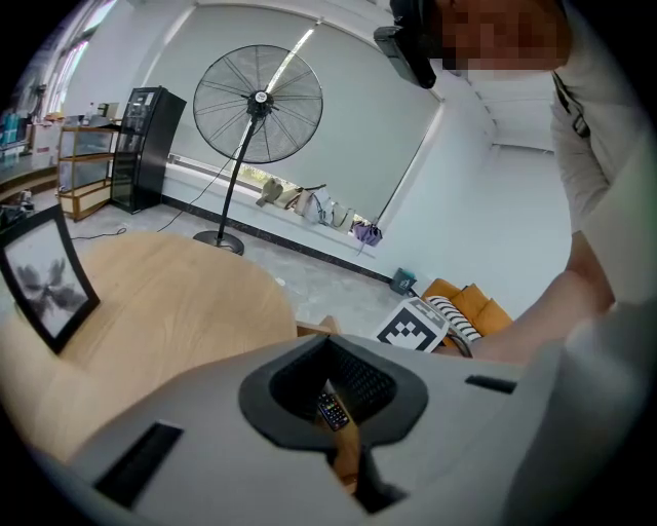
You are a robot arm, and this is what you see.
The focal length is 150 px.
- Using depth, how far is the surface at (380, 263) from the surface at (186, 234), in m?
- Approximately 2.11 metres
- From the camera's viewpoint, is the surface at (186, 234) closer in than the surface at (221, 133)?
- No
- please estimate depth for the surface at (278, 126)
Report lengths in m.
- Approximately 0.79 metres
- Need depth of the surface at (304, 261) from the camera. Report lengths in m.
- Approximately 1.60 metres
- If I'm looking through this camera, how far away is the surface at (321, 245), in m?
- Approximately 1.73 metres
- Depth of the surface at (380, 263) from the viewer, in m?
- Approximately 1.96 metres
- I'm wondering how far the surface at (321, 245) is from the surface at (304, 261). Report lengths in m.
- Approximately 0.28 metres
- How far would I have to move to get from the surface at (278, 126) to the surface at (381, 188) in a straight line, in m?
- Approximately 1.33 metres
